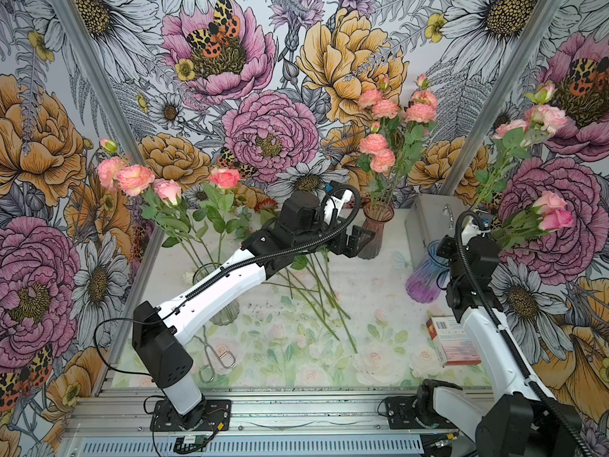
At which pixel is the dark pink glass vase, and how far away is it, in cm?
(377, 213), 98.3 cm
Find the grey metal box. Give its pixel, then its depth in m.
(429, 218), 1.001 m
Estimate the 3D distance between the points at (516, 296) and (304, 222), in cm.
73.7
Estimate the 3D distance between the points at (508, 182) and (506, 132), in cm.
32.1
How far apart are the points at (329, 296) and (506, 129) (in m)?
0.65
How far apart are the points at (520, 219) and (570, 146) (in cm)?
19.6
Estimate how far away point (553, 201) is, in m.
0.65
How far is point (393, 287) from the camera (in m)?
1.01
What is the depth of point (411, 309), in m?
0.95
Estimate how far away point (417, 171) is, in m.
1.14
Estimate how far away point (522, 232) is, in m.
0.68
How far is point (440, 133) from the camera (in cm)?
101.3
